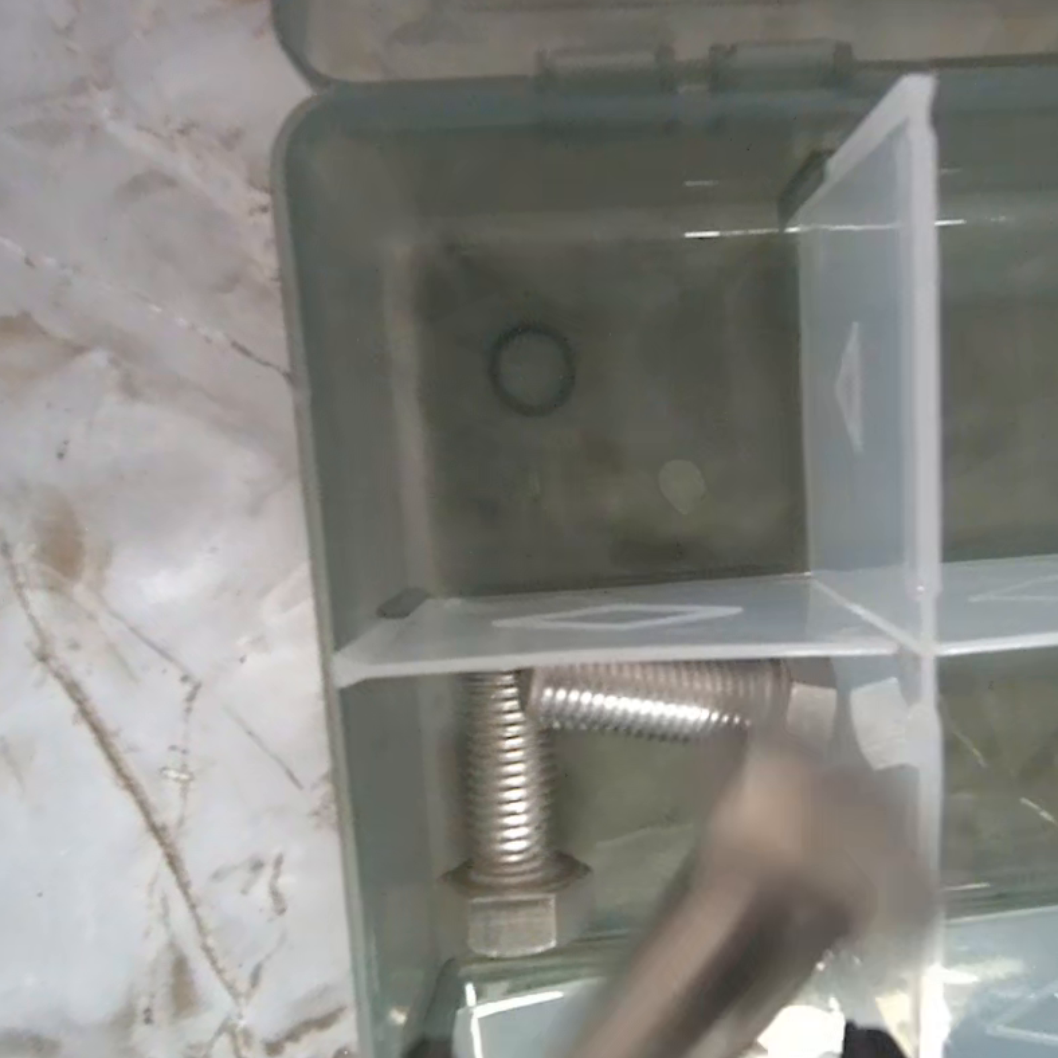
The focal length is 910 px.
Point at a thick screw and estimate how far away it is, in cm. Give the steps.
Location: (685, 700)
Edge pixels: (528, 700), (784, 700)
Size in the image = 784 - 528 = 256 px
Actual size ≈ 4.1 cm
Depth = focal length * actual size / size in the image = 910 * 4.1 / 256 = 14.6 cm
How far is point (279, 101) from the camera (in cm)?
15.5
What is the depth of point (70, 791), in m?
0.166
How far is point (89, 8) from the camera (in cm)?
15.1
